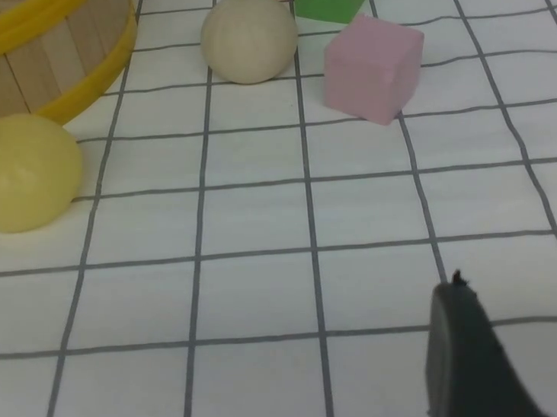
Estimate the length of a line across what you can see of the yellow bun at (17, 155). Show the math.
Real span ~ 5.2 cm
Opposite edges: (17, 114), (17, 232)
Apparent span = 232 - 114 = 118 px
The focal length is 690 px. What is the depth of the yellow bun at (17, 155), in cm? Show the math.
Distance = focal length * real span / apparent span = 690 * 5.2 / 118 = 30.4 cm
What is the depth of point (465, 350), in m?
0.091
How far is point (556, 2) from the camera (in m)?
0.394
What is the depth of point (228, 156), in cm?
32.8
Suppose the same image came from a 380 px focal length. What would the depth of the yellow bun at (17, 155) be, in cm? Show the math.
Distance = focal length * real span / apparent span = 380 * 5.2 / 118 = 16.7 cm
